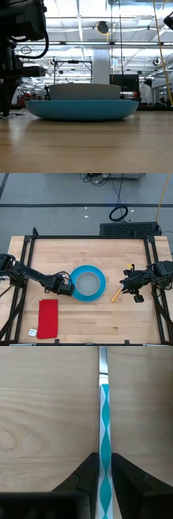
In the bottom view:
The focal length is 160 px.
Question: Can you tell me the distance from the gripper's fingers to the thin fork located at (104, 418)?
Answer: ~30 millimeters

